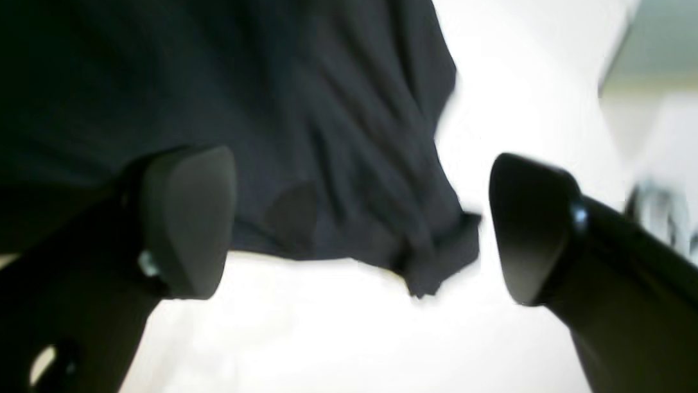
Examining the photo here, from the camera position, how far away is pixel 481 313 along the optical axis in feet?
1.163

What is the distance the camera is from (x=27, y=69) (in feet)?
0.498

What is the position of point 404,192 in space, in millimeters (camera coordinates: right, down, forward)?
(40, -3, 252)

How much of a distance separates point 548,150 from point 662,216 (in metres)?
0.245

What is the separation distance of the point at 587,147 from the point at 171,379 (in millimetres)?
453

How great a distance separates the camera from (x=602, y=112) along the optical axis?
400mm

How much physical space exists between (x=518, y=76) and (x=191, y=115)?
275 mm

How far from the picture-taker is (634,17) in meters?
0.391

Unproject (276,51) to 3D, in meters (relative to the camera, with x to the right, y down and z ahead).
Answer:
(-0.039, -0.078, 0.194)

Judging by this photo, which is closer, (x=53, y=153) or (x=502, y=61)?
(x=53, y=153)

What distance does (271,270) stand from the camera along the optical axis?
22.5cm

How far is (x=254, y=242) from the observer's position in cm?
21.3

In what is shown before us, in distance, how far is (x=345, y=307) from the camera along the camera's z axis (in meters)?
0.260

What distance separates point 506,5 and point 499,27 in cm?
1.9

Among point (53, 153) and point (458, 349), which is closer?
point (53, 153)

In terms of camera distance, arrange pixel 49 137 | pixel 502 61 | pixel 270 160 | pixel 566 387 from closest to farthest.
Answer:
pixel 49 137
pixel 270 160
pixel 502 61
pixel 566 387

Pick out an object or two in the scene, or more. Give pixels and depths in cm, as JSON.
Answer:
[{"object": "t-shirt", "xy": [345, 135], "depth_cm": 22.4}]

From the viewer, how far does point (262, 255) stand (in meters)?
0.219
